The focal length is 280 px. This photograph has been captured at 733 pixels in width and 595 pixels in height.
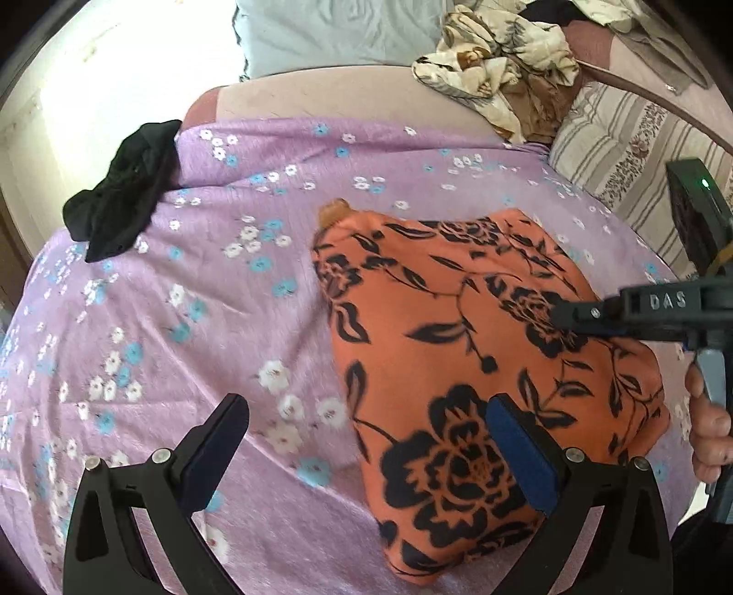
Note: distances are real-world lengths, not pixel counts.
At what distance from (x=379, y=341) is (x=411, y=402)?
3.8 centimetres

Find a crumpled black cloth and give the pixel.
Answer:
(122, 187)

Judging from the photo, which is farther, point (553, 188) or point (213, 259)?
point (553, 188)

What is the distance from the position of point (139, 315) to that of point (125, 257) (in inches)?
6.26

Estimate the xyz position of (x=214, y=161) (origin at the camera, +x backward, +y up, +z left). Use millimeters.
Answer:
(-403, 281, 276)

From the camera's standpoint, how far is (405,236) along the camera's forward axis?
0.244 meters

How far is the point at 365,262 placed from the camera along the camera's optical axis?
0.643 feet

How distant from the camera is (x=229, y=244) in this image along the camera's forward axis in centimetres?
29.7

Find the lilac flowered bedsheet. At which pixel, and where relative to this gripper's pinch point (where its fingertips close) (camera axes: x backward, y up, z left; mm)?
(192,330), offset (-83, 22, 151)

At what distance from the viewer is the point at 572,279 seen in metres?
0.192

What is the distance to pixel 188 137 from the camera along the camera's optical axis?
37.0 cm

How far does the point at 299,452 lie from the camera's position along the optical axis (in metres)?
0.148

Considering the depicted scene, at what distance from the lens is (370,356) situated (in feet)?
0.469

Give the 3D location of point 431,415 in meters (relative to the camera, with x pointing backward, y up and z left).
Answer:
(-0.121, -0.045, -0.030)

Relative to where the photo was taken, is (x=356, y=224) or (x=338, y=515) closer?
(x=338, y=515)

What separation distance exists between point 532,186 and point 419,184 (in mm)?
217

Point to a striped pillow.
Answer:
[618,146]

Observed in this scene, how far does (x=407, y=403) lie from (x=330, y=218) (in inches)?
7.19

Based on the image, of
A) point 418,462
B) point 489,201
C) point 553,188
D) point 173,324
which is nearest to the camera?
point 418,462

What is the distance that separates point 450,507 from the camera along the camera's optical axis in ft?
0.297
